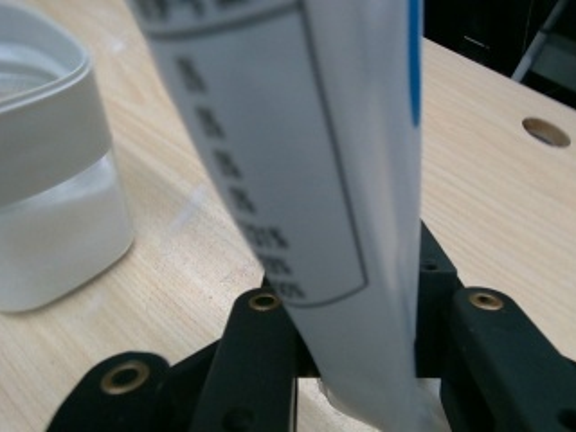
the point at (528, 346) depth value (centimetres): 6
the point at (522, 56) vs the point at (515, 152) farther: point at (522, 56)
the point at (555, 270) distance from lens (centimetres): 24
the point at (47, 324) depth (centimetres): 18
shallower of the point at (200, 231) and the point at (24, 83): point at (24, 83)
estimated 3D distance, the point at (515, 152) to the point at (528, 346) (centimetres): 33
